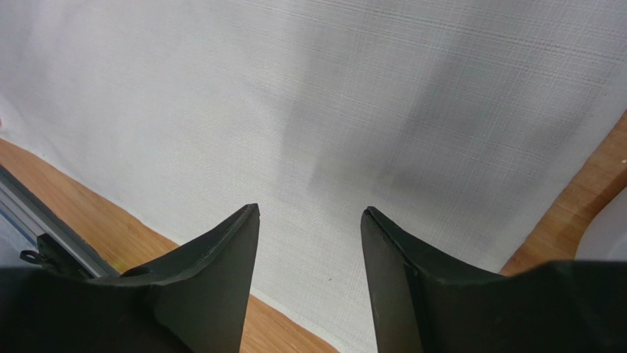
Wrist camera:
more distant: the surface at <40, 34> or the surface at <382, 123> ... the surface at <40, 34>
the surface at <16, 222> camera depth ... 457 millimetres
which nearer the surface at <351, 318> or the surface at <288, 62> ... the surface at <288, 62>
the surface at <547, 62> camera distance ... 111 millimetres
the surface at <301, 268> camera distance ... 206 millimetres
